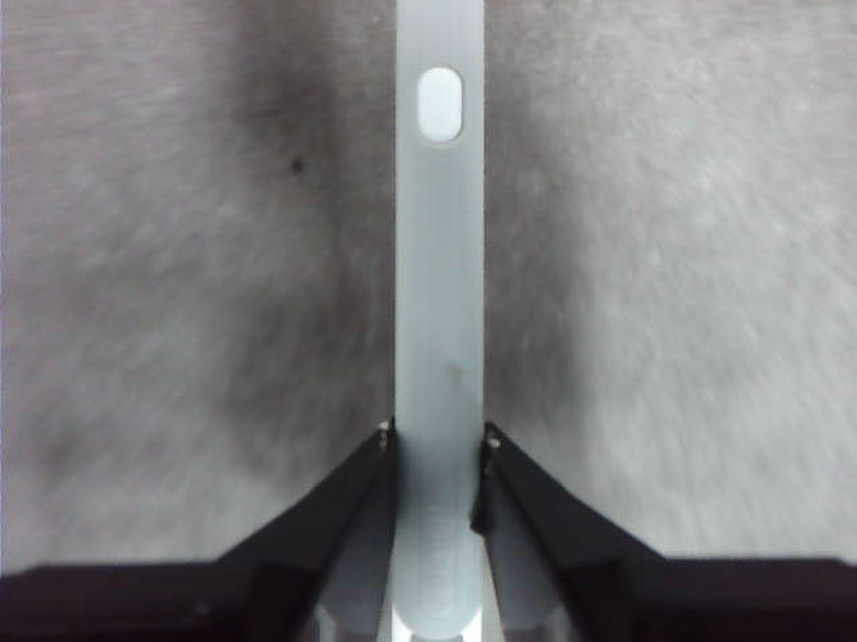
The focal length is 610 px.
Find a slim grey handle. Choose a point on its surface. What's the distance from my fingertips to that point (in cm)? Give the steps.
Where the fingertips would meet: pixel (438, 444), depth ≈ 13.3 cm
Slim grey handle: pixel (439, 266), depth ≈ 11.8 cm
Ahead = object depth - fingertip depth = 11.8 - 13.3 = -1.5 cm
Right of the fingertips ≈ 0.0 cm
Down from the fingertips ≈ -3.8 cm
Distance = sqrt(ahead^2 + right^2 + down^2) = sqrt((-1.5)^2 + 0.0^2 + (-3.8)^2) = 4.1 cm
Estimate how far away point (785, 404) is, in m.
0.176
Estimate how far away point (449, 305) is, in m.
0.118
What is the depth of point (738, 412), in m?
0.174
